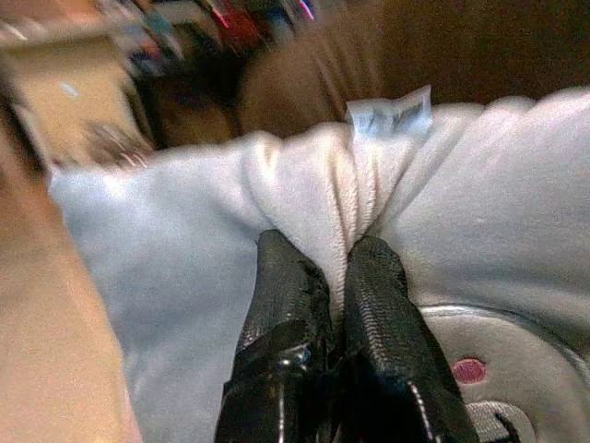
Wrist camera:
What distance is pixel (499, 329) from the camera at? 9.1 cm
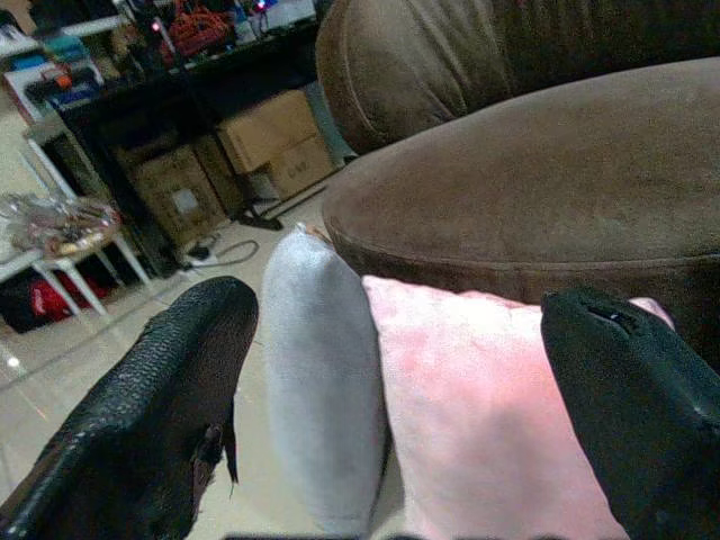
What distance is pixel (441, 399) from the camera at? 39.2 cm
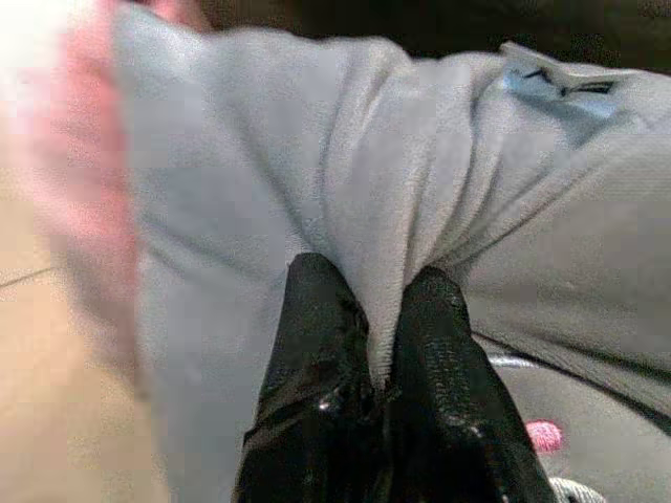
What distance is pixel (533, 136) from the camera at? 8.9 cm
